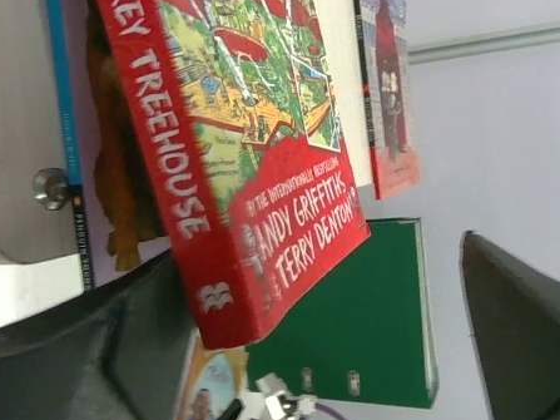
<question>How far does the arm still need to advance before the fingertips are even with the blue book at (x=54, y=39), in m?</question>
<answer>0.038 m</answer>
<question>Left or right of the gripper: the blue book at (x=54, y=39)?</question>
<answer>Left</answer>
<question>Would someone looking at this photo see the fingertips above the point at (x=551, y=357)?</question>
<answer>Yes</answer>
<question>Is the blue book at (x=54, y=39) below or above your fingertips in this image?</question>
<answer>Above</answer>
